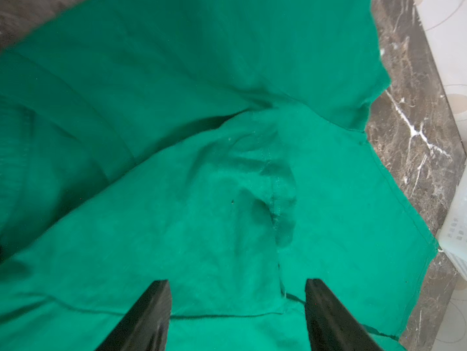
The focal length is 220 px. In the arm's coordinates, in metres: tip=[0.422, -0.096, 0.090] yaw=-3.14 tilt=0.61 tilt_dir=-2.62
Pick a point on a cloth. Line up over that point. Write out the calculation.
Cloth: at (158, 145)
Where the gripper would land: (182, 223)
Gap right in the image ~ -0.013 m
Gap up in the image ~ 0.053 m
Image right, in the arm's axes = (cos(yaw), sin(yaw)) = (cos(-3.14), sin(-3.14)) = (-1.000, -0.002)
Image up, in the arm's axes = (-sin(yaw), cos(yaw)) = (0.002, -1.000)
Move = gap right * image right + gap up * image up = -0.013 * (-1.000, -0.002) + 0.053 * (0.002, -1.000) = (0.013, -0.053) m
New position = tip + move = (0.422, -0.096) + (0.013, -0.053) = (0.435, -0.149) m
Length of the move = sqrt(0.013**2 + (-0.053)**2) = 0.055 m
Lined up to begin with (within 0.02 m)? 0.055 >= 0.02, so no
